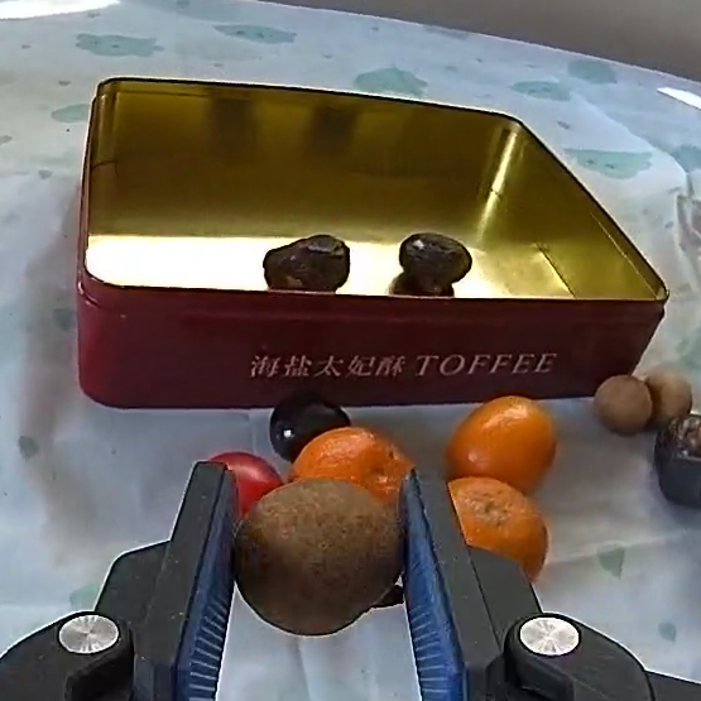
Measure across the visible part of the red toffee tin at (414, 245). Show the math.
Real size ≈ 25.6 cm
Opposite edges: (77, 242), (637, 248)
Size in the image = √((637 - 77)² + (248 - 242)²) = 560 px
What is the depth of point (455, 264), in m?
0.347
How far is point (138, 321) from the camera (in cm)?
24.6
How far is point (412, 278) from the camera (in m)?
0.357
